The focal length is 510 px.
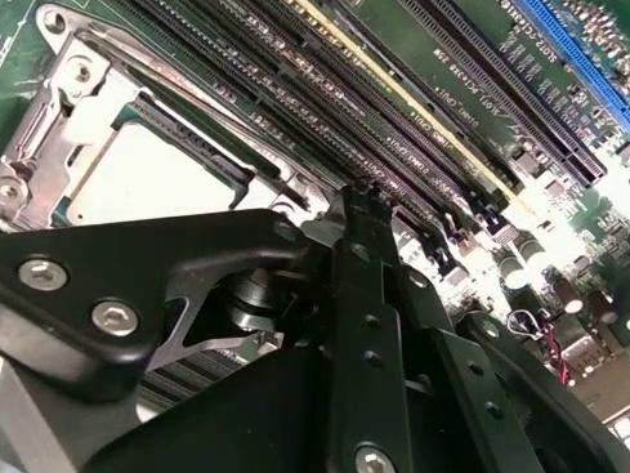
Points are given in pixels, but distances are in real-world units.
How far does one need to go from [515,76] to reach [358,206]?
0.055 metres

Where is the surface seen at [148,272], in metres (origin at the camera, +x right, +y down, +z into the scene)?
(-0.028, 0.006, 0.085)

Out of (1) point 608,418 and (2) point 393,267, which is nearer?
(2) point 393,267

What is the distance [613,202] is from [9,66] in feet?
0.628

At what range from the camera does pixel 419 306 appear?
0.114 meters

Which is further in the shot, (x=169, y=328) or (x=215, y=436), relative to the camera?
(x=169, y=328)

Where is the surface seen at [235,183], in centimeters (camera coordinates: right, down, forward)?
(-2.4, -1.6, 15.6)

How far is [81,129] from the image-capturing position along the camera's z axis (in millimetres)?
144

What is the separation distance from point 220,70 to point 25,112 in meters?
0.060

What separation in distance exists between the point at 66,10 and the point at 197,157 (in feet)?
0.166

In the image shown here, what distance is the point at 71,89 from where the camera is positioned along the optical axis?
0.140 meters

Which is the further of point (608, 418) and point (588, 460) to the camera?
point (608, 418)

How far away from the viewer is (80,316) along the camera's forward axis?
0.071 meters

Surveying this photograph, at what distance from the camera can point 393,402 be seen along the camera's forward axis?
76mm

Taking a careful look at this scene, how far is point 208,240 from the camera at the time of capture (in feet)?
0.331

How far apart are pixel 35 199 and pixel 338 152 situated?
0.094 meters

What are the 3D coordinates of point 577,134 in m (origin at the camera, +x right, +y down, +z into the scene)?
(0.081, -0.031, 0.156)

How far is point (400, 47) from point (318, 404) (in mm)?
104

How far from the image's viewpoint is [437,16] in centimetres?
12.9

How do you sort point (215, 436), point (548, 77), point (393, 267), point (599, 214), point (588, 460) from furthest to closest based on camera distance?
point (599, 214), point (548, 77), point (393, 267), point (588, 460), point (215, 436)

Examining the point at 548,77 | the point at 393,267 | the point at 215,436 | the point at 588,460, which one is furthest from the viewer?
the point at 548,77

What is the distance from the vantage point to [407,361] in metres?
0.106

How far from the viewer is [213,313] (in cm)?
11.2
